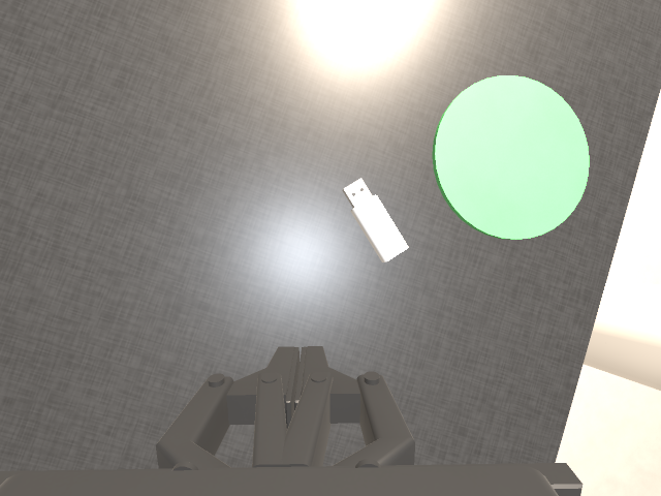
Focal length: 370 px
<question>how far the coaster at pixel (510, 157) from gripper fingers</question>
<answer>0.171 m.</answer>
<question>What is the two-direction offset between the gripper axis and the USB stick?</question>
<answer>Right by 0.035 m, then up by 0.037 m.</answer>
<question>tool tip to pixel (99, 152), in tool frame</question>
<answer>Left by 0.109 m, then up by 0.073 m, then forward by 0.081 m.</answer>
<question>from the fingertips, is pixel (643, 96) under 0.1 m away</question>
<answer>No.</answer>
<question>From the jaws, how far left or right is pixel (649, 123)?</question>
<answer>Right by 0.213 m.</answer>
